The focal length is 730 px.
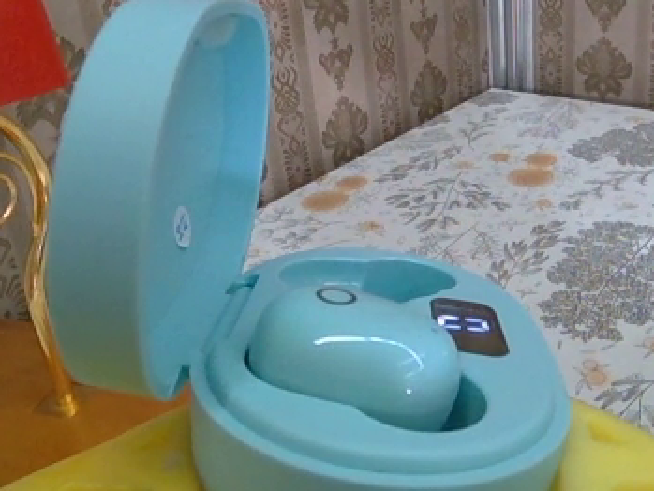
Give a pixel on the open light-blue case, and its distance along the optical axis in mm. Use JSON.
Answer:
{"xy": [364, 476], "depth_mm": 60}

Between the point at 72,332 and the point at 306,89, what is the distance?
24.67 inches

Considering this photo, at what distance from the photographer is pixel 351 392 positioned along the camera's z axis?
67mm

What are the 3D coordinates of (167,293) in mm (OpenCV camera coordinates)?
(-17, 5, 79)

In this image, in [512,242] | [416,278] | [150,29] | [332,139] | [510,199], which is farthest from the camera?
[332,139]

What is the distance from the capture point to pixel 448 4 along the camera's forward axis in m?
0.798

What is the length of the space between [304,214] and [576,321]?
258mm

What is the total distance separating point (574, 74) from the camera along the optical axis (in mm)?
848

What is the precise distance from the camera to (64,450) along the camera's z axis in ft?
1.248

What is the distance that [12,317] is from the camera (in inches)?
20.61

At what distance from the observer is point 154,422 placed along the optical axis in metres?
0.085

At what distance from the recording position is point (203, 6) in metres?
0.066

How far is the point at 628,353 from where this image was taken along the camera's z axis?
410 millimetres

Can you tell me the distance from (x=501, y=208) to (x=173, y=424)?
1.732ft

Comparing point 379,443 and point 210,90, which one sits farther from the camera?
point 210,90

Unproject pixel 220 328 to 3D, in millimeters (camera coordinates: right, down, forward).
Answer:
(-11, 9, 80)

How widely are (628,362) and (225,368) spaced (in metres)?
0.379

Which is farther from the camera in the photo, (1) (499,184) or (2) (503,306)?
(1) (499,184)
